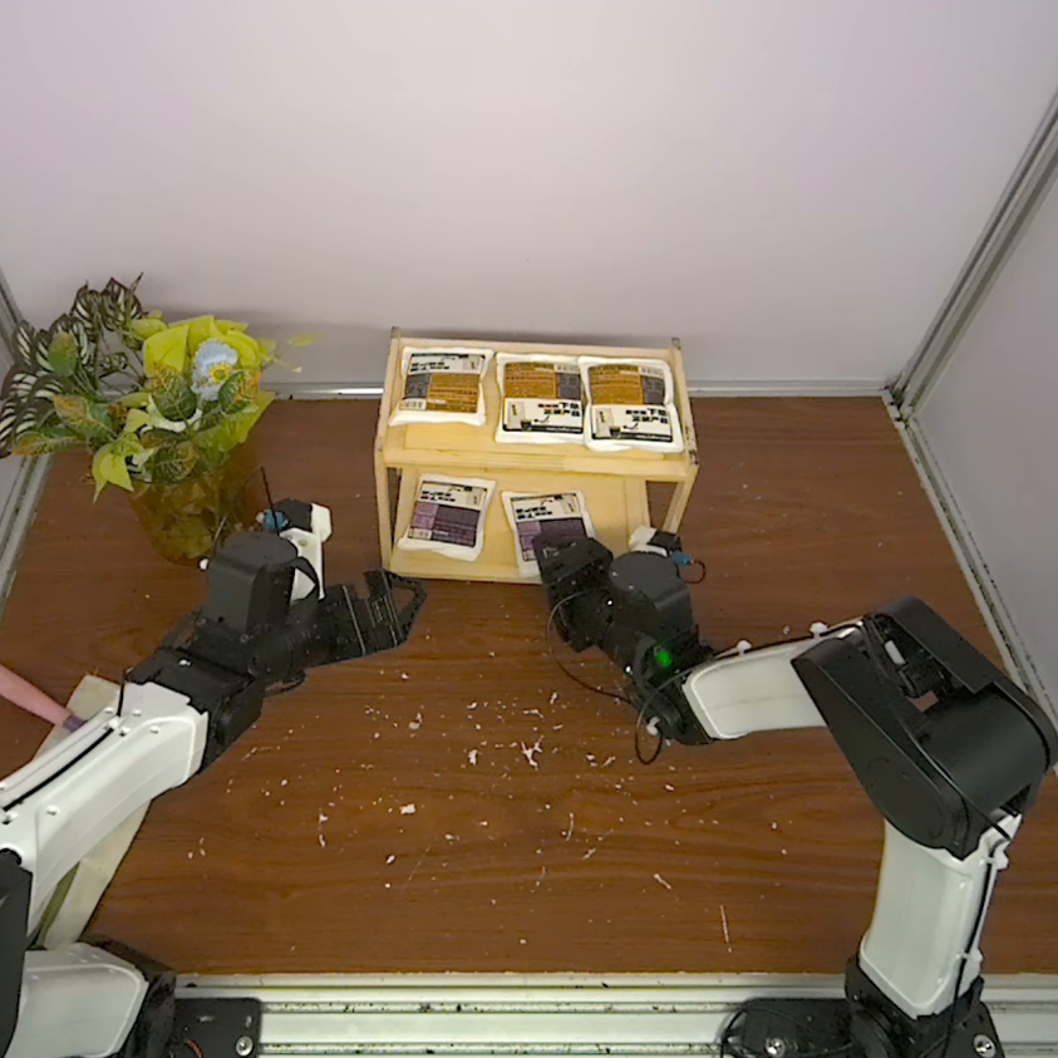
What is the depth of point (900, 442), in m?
1.21
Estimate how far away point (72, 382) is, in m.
0.97
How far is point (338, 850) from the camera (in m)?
0.86
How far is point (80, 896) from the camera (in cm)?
83.1
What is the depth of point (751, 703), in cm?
66.9
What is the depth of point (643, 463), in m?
0.88
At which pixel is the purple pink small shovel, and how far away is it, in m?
(23, 692), 0.946 m
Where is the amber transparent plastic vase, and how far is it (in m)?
(188, 500), 1.079 m
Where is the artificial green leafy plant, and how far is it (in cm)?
(104, 378), 101.9 cm
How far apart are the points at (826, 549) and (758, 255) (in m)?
0.36
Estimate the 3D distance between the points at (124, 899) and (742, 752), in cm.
56.5
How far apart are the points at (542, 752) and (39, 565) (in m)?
0.64
